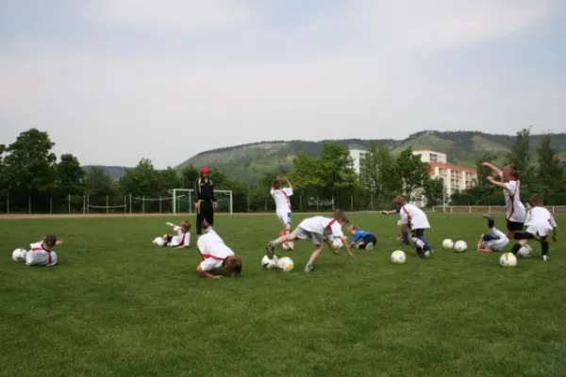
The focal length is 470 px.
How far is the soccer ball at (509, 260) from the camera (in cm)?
1005.5
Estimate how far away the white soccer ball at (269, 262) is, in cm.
993.8
